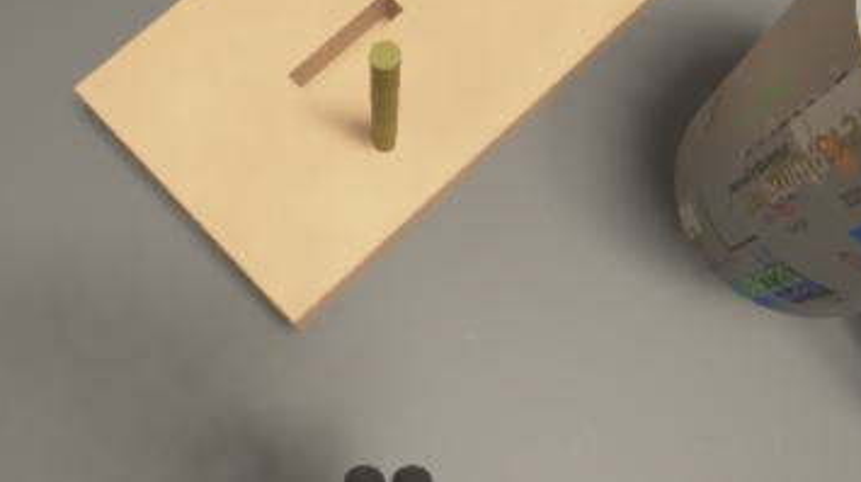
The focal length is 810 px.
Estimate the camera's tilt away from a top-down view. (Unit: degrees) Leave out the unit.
15
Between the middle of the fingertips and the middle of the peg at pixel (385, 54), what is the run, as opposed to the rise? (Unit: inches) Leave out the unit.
3.4
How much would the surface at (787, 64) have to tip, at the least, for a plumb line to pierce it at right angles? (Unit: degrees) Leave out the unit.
88
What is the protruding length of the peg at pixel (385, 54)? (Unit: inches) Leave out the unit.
1.8
